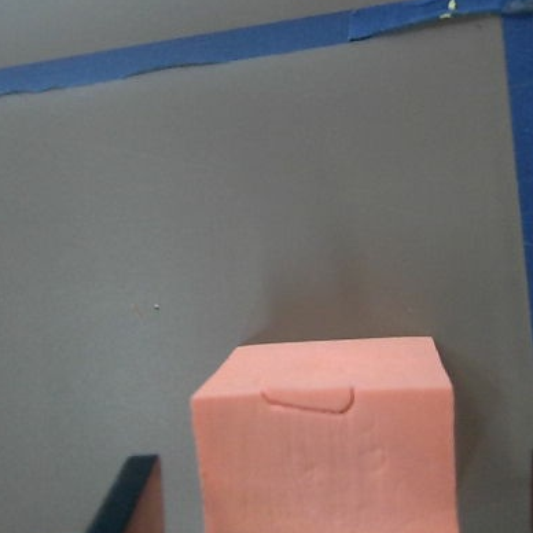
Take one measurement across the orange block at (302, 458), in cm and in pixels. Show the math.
Physical size ≈ 5.6 cm
Endpoints: (199, 463), (452, 451)
Apparent size = √((452 − 199)² + (463 − 451)²) = 253 px
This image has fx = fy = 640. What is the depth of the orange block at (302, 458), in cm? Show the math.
Distance from the camera = focal length × physical size ÷ apparent size = 640 × 5.6 ÷ 253 = 14.2 cm
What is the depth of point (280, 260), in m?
0.200
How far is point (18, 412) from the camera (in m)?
0.214
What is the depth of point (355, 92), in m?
0.193
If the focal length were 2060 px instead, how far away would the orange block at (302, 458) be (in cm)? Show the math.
Distance from the camera = focal length × physical size ÷ apparent size = 2060 × 5.6 ÷ 253 = 45.6 cm
